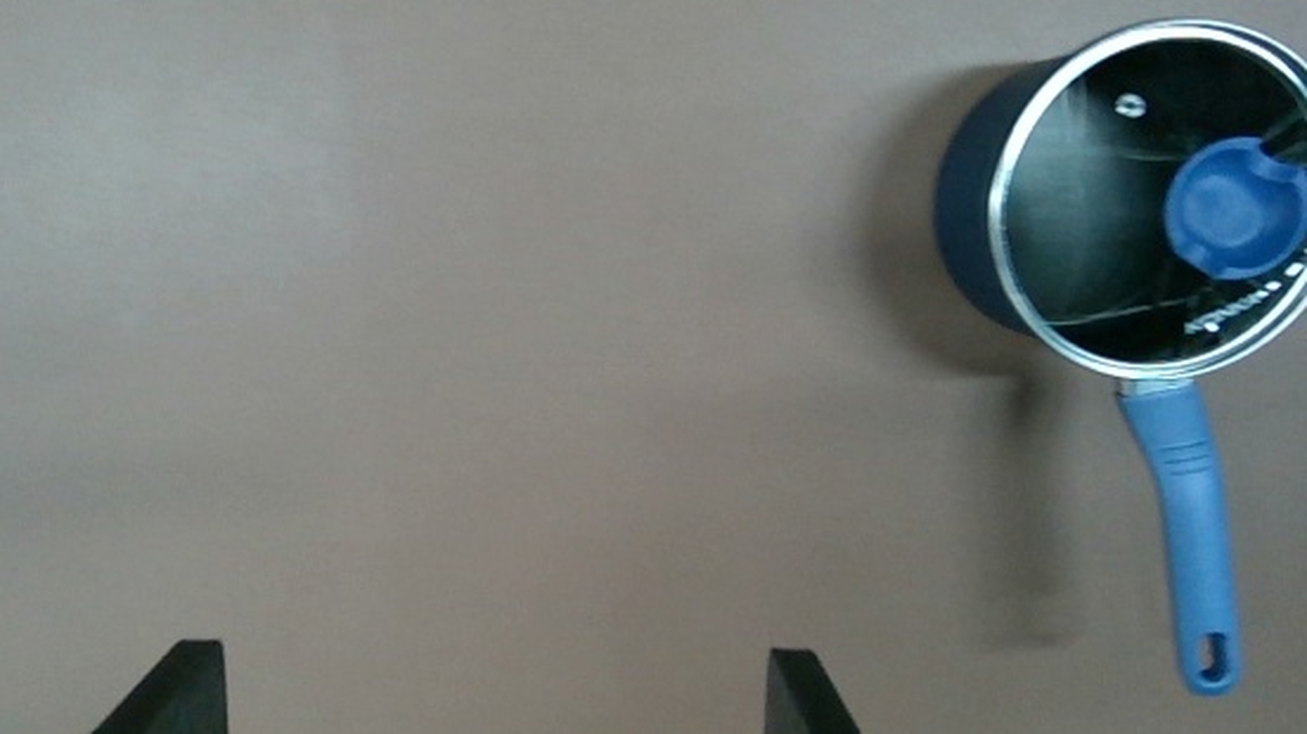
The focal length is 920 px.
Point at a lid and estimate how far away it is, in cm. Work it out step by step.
Pixel: (1168, 105)
Endpoints: (1149, 24), (1149, 377)
Size in pixels = 377 − 24 = 353 px
True size ≈ 17.2 cm
Distance = focal length × true size / size in pixels = 920 × 17.2 / 353 = 44.8 cm
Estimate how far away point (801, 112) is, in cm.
51.9
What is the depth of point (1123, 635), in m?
0.568
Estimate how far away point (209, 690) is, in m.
0.145
